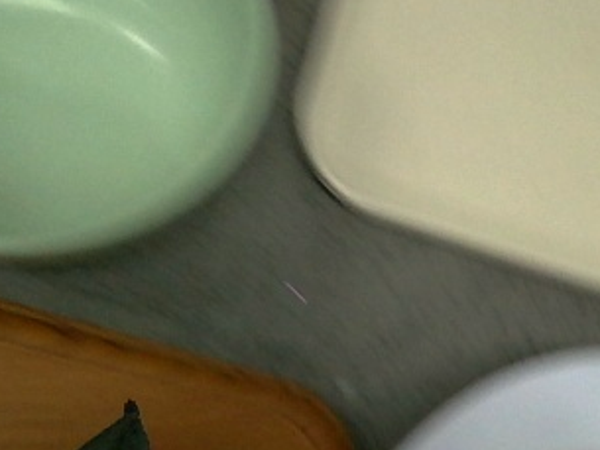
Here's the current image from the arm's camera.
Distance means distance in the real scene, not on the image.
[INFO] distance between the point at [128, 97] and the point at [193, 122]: 3.1 cm
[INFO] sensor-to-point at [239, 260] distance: 26.7 cm
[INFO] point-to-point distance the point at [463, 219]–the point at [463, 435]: 8.7 cm
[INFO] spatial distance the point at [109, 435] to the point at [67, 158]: 18.0 cm
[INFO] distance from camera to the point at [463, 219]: 28.4 cm
